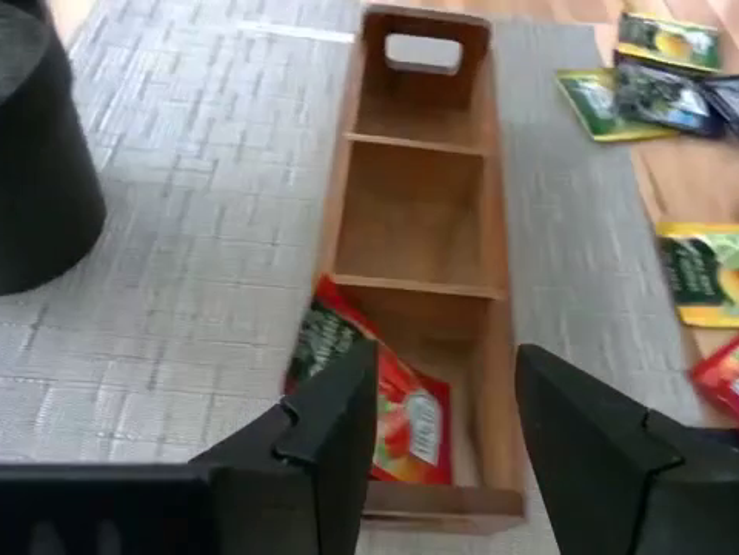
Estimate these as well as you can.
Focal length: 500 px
> What depth would a depth sensor at the camera report for the tray at (419, 216)? A rough figure will do.
Close to 10 inches.
> I want to know how far the tray at (419, 216) is from the surface at (22, 128). A rough figure will do.
~7 inches
> How far is the surface at (593, 191) from the surface at (399, 114)? A rough figure will do.
roughly 5 inches
> In the actual world, the surface at (83, 287) is how far from the surface at (193, 113)? A rough figure will do.
Straight line: 5 inches.
> If you stretched a string from the surface at (193, 124) straight to the surface at (154, 105), how long would it be? A rough figure will do.
Estimated: 1 inch.
> What's the z-distance of the surface at (83, 287) from the camera? A rough figure will do.
10 inches or so.
> At what distance from the camera does the surface at (154, 105) appear? A rough figure will do.
Roughly 12 inches from the viewpoint.
> whats closer to the camera the surface at (193, 124) or the surface at (22, 128)
The nearer one is the surface at (22, 128).
